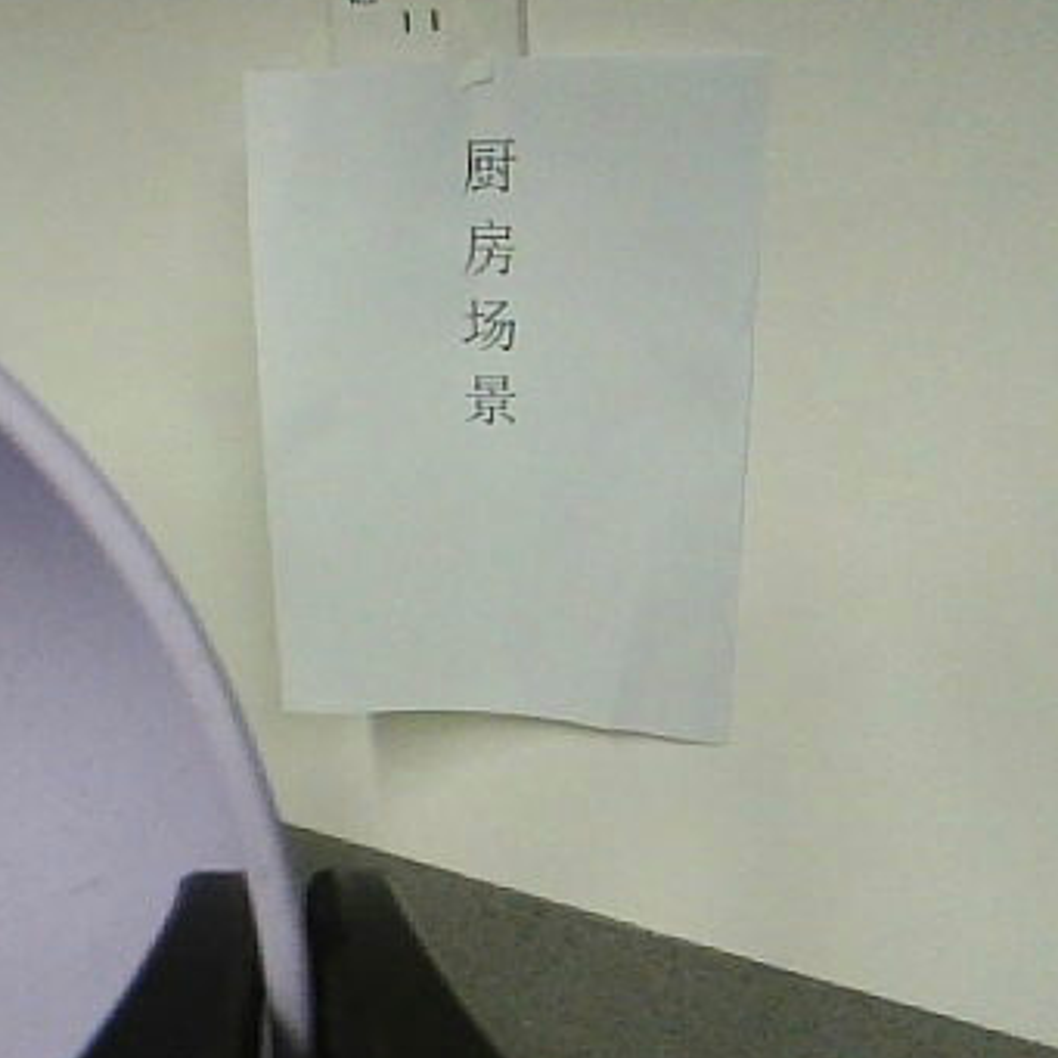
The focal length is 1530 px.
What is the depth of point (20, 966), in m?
0.161
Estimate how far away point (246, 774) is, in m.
0.116
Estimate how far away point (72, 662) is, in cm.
15.0
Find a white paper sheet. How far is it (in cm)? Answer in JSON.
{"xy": [510, 252], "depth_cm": 62.6}
